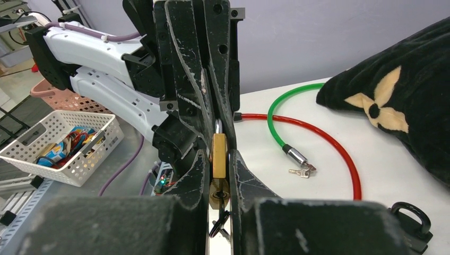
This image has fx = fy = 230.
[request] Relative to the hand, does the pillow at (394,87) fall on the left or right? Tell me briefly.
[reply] To bring the tool in line with the pillow at (394,87), nudge it right.
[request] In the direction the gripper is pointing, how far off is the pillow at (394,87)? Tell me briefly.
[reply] Along the tool axis, the pillow at (394,87) sits beyond the tool tip by 9.3 inches.
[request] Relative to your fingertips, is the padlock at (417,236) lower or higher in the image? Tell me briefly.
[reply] In the image, the padlock at (417,236) appears lower than the fingertips.
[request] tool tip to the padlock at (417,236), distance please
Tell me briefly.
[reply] The separation between the fingertips and the padlock at (417,236) measures 12.3 inches.
